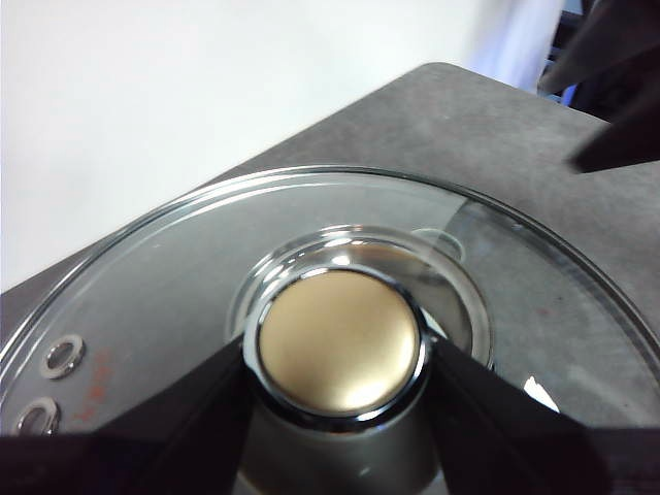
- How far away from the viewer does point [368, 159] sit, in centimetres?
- 82.4 cm
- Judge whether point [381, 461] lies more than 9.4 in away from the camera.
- nope
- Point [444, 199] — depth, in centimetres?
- 21.2 cm
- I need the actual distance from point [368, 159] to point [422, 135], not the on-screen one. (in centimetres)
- 12.1 cm
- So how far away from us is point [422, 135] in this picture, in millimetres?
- 865 mm
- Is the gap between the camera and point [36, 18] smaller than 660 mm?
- yep
